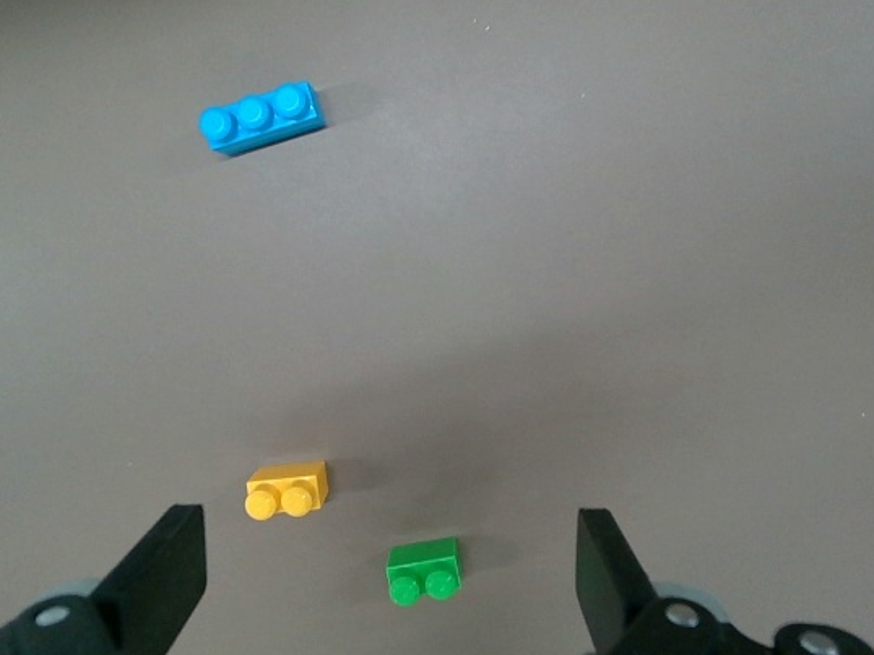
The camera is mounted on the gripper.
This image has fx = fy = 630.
Check whether the blue three-stud brick at (260, 121) lies right of the TCP. -> no
How far does the TCP still need to travel forward to reach the level of the blue three-stud brick at (260, 121)? -> Still 0.369m.
How far is it, along the gripper's heading, from the fingertips to the green two-stud brick at (423, 568)? -> Around 0.365m forward.
